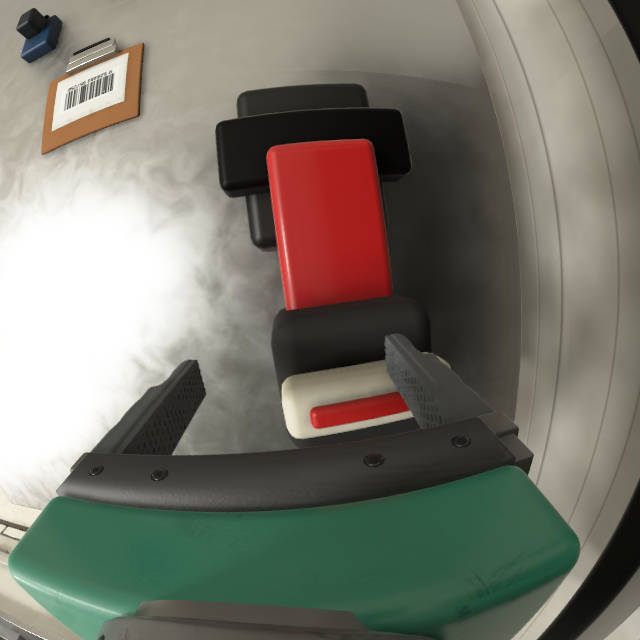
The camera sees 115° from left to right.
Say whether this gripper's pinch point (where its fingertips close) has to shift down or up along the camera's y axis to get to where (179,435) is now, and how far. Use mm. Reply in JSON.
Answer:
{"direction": "down", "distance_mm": 28}

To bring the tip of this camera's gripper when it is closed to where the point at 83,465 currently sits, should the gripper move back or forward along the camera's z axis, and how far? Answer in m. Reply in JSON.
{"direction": "back", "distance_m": 0.119}

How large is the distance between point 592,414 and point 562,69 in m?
0.920

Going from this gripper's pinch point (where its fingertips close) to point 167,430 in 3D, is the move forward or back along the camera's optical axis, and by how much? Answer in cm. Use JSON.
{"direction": "back", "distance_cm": 5.8}

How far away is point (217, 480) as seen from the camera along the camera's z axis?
2.42 inches

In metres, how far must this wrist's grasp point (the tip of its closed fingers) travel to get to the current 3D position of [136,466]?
0.122

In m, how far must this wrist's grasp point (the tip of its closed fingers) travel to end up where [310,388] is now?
0.029

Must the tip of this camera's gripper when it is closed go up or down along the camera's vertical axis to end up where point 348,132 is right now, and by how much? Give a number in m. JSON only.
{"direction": "up", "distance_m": 0.215}

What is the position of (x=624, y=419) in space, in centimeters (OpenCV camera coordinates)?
(75.0, 24.5, 49.8)

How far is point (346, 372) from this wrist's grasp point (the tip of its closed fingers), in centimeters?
5.2

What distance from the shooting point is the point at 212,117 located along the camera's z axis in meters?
0.391

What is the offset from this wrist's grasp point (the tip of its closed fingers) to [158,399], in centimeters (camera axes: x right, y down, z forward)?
(-5.7, 0.9, -5.4)

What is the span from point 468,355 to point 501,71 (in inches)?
36.58

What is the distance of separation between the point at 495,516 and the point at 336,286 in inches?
9.56

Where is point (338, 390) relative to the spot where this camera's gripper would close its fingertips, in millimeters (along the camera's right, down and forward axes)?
(28, 18, 20)

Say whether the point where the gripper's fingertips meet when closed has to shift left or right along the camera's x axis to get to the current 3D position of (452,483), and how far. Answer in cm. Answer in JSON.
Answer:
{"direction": "right", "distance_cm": 4.2}

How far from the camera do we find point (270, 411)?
47.9cm

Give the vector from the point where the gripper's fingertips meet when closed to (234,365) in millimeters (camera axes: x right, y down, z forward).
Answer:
(-111, 40, 277)

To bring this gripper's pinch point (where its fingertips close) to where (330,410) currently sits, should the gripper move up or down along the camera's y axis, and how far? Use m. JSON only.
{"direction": "down", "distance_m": 0.030}

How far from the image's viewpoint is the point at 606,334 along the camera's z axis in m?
0.564
